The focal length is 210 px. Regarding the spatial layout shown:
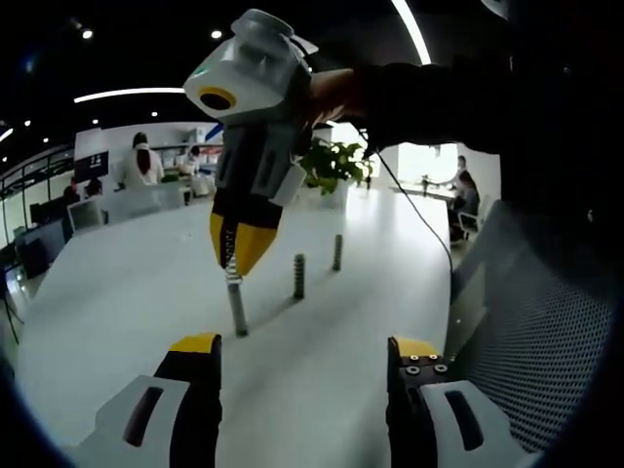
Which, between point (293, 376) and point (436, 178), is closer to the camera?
point (293, 376)

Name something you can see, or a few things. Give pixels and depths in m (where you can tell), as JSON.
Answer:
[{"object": "spring", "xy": [231, 255], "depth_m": 0.167}, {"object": "mesh chair", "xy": [526, 332]}]

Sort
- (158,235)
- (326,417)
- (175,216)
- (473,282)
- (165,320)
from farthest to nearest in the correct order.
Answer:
(175,216)
(158,235)
(473,282)
(165,320)
(326,417)

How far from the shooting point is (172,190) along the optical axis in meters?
0.992

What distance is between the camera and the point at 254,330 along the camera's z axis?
20.1 cm

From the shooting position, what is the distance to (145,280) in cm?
27.0

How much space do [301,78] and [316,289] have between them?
0.251 meters

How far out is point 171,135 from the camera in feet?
11.039

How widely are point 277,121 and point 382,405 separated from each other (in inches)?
9.07

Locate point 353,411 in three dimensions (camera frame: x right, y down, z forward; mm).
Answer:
(33, 127, 112)

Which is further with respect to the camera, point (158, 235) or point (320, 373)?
point (158, 235)

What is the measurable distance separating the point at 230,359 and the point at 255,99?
0.687 feet

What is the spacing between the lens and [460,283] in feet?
0.906

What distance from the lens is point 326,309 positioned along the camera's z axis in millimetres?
241

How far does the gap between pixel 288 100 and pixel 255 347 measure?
208 millimetres

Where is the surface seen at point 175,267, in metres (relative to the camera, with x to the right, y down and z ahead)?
(-0.248, 0.049, 0.325)

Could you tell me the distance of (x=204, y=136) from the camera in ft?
12.871

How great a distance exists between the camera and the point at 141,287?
249mm
